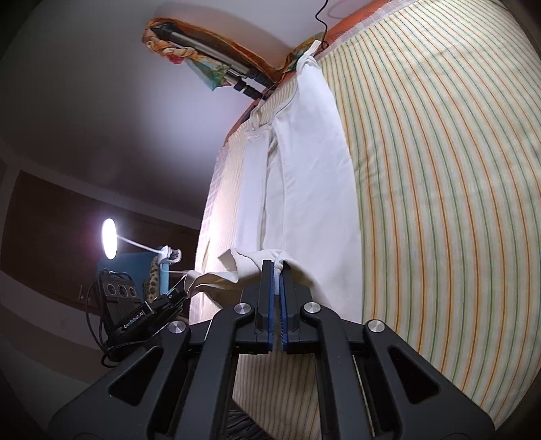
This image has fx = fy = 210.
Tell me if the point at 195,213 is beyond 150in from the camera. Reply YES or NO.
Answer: NO
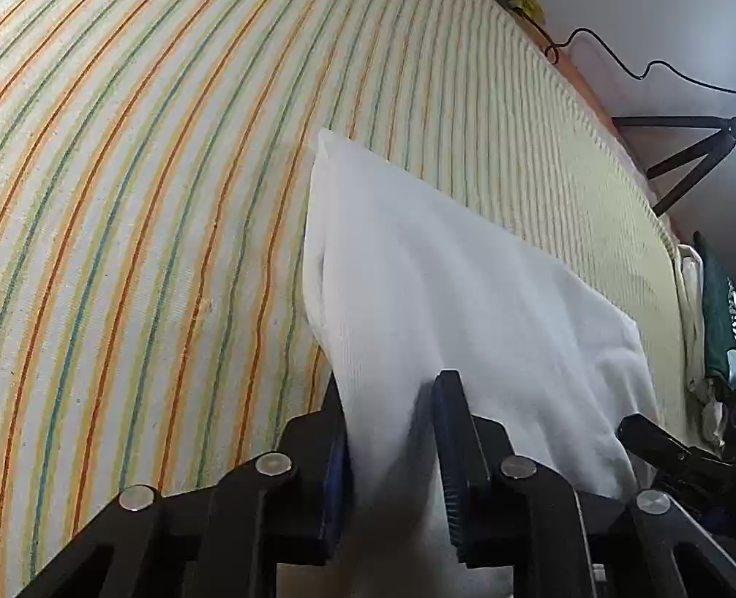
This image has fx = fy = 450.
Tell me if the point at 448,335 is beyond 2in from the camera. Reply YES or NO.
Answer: YES
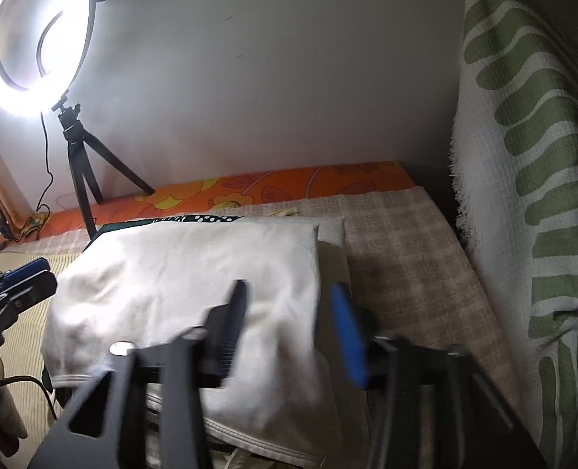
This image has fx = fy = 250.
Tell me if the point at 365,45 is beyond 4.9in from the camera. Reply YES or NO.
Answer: YES
